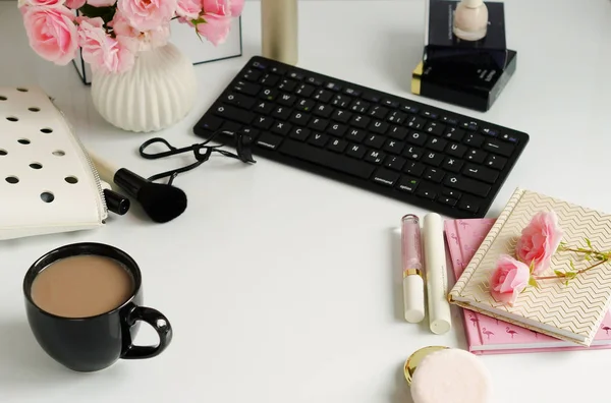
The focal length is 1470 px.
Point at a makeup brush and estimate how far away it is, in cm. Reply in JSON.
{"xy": [145, 191], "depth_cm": 128.0}
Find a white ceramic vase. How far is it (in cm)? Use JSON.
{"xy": [148, 91], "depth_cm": 133.9}
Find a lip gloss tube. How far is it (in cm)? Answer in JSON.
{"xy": [436, 274], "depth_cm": 121.2}
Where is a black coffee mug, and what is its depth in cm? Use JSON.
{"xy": [99, 328], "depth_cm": 110.0}
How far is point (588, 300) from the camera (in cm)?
117.7
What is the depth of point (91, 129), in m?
1.382
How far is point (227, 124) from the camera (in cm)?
138.0
